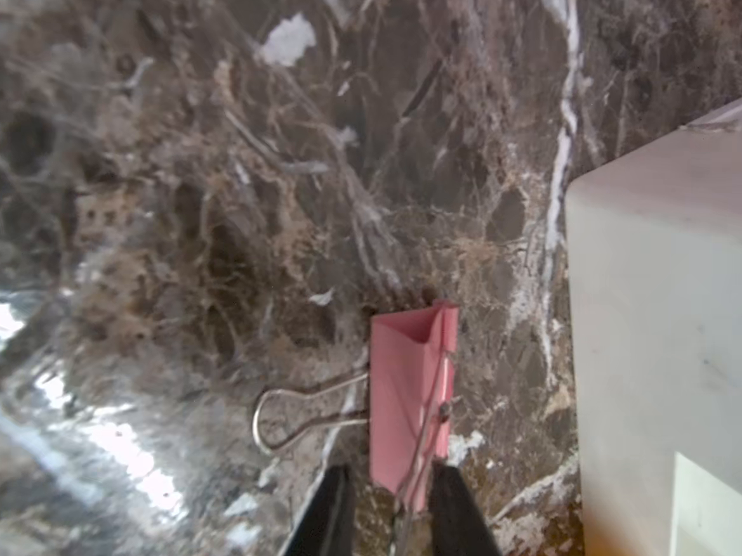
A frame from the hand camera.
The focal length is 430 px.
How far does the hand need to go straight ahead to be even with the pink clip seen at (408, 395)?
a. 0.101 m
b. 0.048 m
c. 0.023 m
c.
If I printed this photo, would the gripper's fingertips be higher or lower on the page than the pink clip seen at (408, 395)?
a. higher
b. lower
b.
